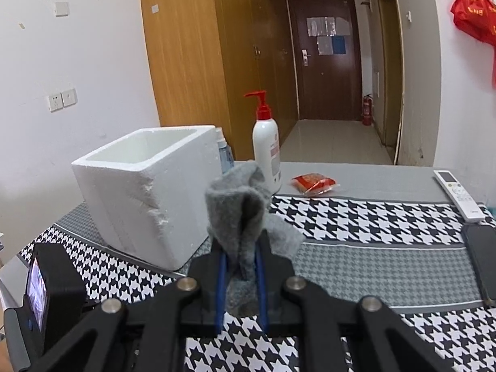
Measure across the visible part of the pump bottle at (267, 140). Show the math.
Real span ≈ 5.2 cm
Endpoints: (252, 143), (279, 139)
Apparent span = √((279 − 252)² + (143 − 139)²) = 27 px
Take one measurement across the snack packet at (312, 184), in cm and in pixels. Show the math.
Real span ≈ 8.3 cm
Endpoints: (295, 187), (336, 181)
Apparent span = √((336 − 295)² + (187 − 181)²) = 41 px
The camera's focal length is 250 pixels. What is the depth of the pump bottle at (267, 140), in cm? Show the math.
Distance = focal length × real span ÷ apparent span = 250 × 5.2 ÷ 27 = 48.1 cm
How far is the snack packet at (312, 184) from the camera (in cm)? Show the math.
Distance = focal length × real span ÷ apparent span = 250 × 8.3 ÷ 41 = 50.6 cm
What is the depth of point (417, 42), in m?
1.141
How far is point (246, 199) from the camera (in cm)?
9.4
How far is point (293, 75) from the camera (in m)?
3.578
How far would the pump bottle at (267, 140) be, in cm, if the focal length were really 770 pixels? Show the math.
Distance = focal length × real span ÷ apparent span = 770 × 5.2 ÷ 27 = 148.3 cm
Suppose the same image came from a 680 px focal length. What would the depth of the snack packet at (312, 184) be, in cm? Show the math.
Distance = focal length × real span ÷ apparent span = 680 × 8.3 ÷ 41 = 137.7 cm
